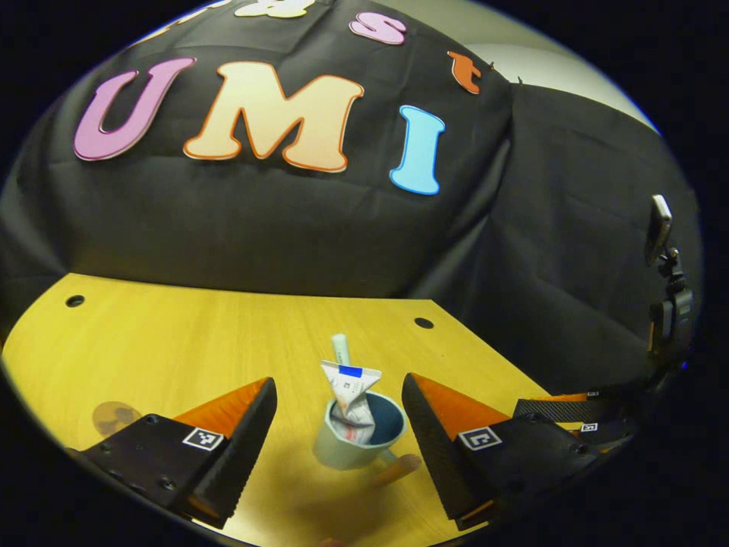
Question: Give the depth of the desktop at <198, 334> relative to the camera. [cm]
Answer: About 35.7 cm

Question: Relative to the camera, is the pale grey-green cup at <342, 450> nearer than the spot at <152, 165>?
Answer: Yes

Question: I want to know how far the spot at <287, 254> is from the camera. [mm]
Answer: About 566 mm

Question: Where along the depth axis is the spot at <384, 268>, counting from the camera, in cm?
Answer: About 73.3 cm

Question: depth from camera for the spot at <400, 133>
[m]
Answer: About 0.543 m

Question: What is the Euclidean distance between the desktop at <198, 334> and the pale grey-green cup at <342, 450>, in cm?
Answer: About 34.8 cm

